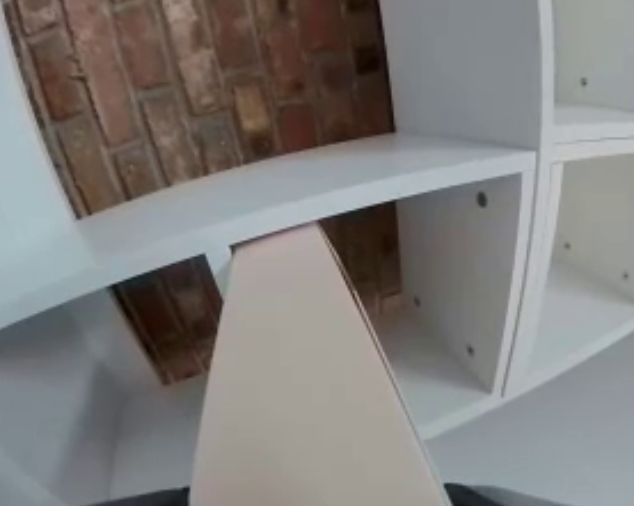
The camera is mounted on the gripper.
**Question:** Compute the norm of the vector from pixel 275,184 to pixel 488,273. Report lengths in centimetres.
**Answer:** 21.3

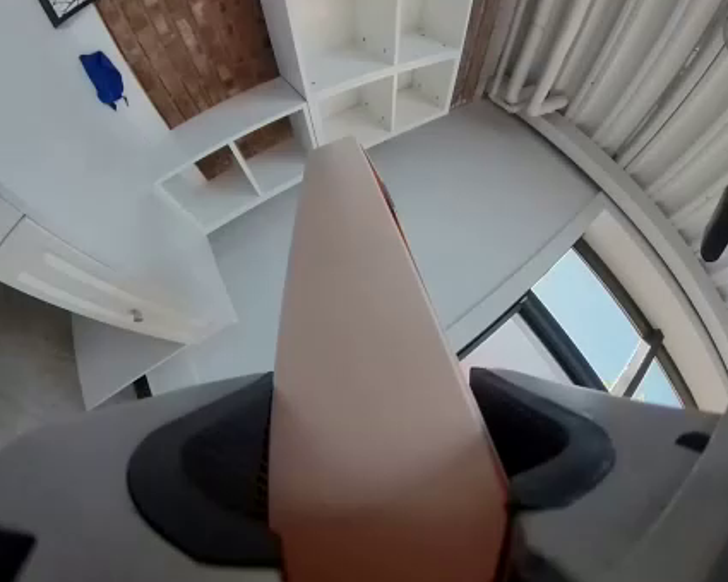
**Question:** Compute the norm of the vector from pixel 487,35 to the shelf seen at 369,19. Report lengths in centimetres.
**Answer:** 94.6

